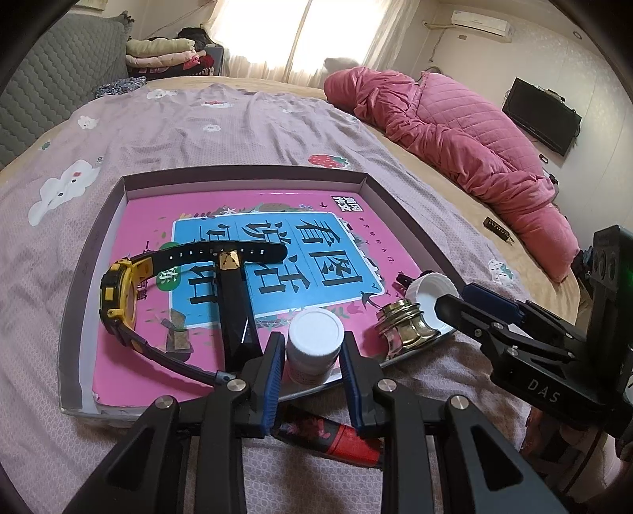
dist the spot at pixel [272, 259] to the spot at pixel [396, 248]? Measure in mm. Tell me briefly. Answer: Approximately 137 millimeters.
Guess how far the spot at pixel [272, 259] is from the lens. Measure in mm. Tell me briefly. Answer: It's roughly 187 millimeters from the lens.
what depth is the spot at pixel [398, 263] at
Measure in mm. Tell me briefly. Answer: Depth: 233 millimeters.
